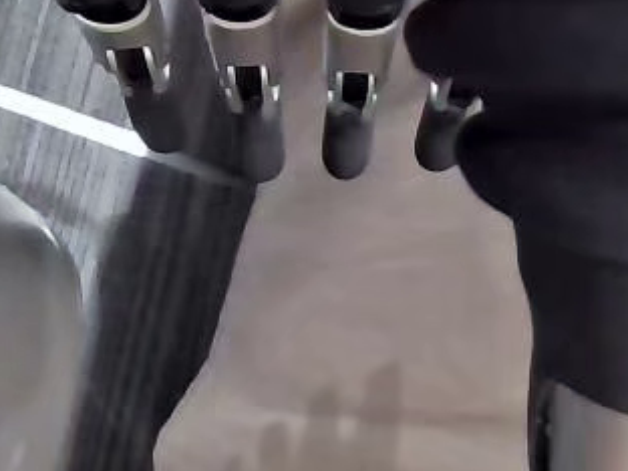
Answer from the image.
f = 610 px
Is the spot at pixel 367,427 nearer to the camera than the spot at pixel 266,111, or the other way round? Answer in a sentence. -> In the depth comparison of the spot at pixel 266,111 and the spot at pixel 367,427, the closer one is the spot at pixel 266,111.
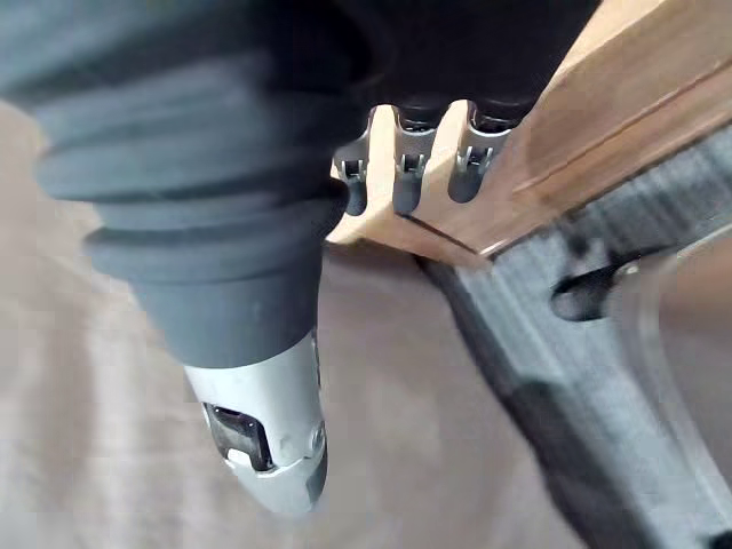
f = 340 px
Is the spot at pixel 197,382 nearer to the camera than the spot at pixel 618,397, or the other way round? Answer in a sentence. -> In the depth comparison of the spot at pixel 618,397 and the spot at pixel 197,382, the closer one is the spot at pixel 197,382.
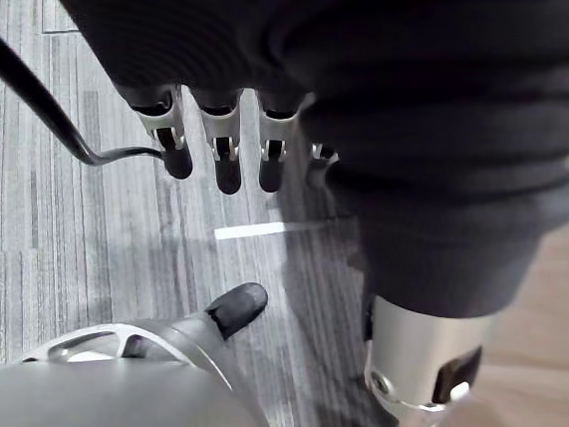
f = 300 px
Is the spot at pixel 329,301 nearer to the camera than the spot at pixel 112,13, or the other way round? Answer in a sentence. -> In the depth comparison of the spot at pixel 112,13 and the spot at pixel 329,301, the closer one is the spot at pixel 112,13.
